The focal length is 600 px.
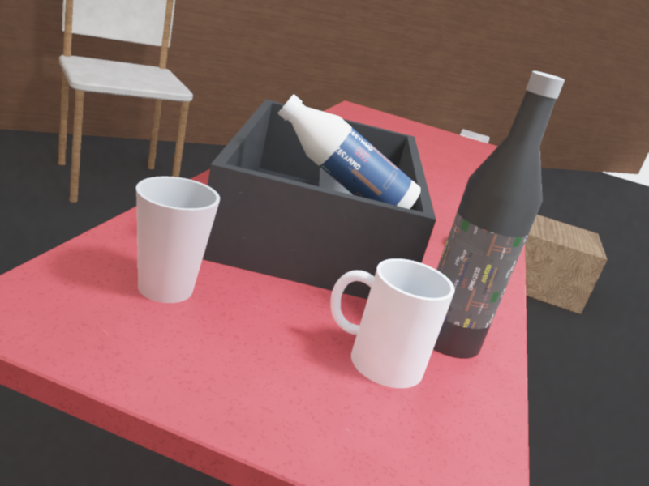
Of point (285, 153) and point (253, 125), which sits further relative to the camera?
point (285, 153)

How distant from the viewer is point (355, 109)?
1.686 m

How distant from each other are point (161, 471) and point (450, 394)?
2.904 feet

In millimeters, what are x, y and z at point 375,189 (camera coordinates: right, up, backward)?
(62, 65, -732)

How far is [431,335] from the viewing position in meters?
0.565

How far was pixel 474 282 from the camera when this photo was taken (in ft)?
2.014

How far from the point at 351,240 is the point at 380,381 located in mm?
180

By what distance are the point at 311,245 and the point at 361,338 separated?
0.504 feet

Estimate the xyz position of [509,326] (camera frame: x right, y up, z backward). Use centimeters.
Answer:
(23.0, -10.4, -74.5)

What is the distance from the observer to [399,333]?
0.555 m

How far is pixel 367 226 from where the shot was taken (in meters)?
0.685

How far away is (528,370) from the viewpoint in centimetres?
195.6

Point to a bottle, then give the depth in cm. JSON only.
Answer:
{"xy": [494, 223], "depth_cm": 58.7}

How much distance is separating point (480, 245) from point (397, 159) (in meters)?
0.453

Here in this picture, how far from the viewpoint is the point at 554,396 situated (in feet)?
6.089

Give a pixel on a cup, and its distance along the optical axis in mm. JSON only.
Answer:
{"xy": [172, 235], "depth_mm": 577}

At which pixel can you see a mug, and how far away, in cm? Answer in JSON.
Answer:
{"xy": [396, 320], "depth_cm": 55.1}

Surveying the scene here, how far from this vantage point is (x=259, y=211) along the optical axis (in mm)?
687

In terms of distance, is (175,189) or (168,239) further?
(175,189)

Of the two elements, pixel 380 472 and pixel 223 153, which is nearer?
pixel 380 472
